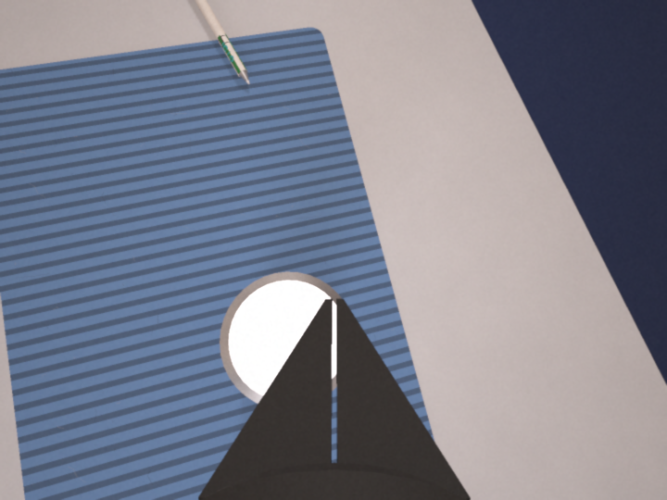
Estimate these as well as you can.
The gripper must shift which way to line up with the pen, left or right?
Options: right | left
left
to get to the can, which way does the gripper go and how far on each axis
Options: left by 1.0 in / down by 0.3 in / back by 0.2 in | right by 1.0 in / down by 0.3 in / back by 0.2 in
left by 1.0 in / down by 0.3 in / back by 0.2 in
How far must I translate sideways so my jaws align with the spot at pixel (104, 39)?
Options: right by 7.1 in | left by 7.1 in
left by 7.1 in
